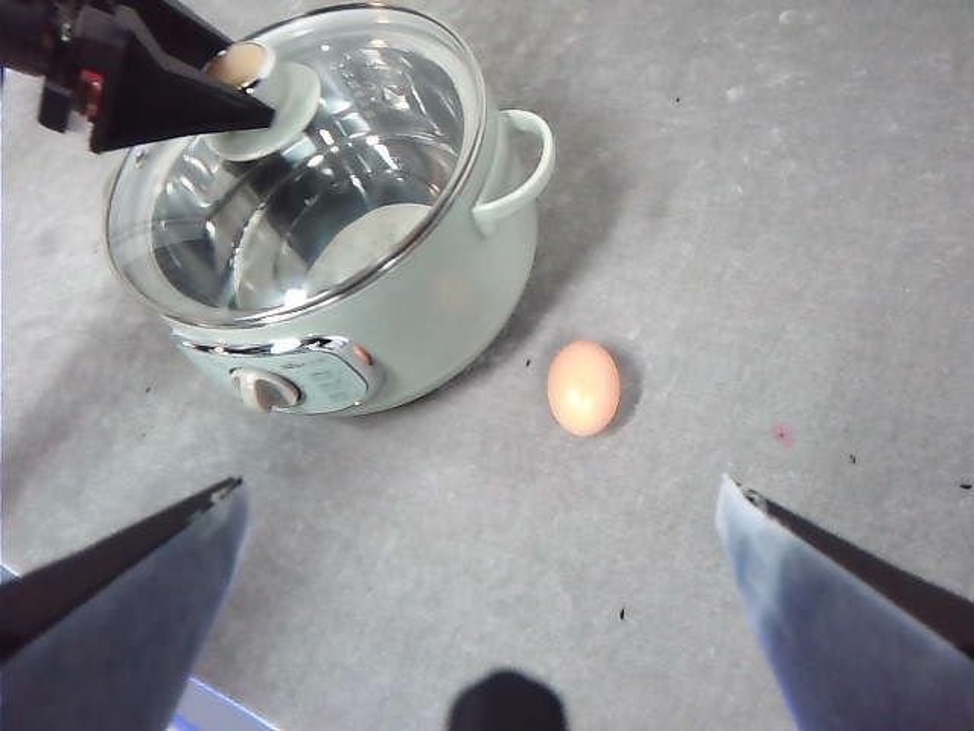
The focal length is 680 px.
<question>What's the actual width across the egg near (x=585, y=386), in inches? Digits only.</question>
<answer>1.7</answer>
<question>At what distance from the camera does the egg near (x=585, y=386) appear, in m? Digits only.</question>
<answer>0.391</answer>
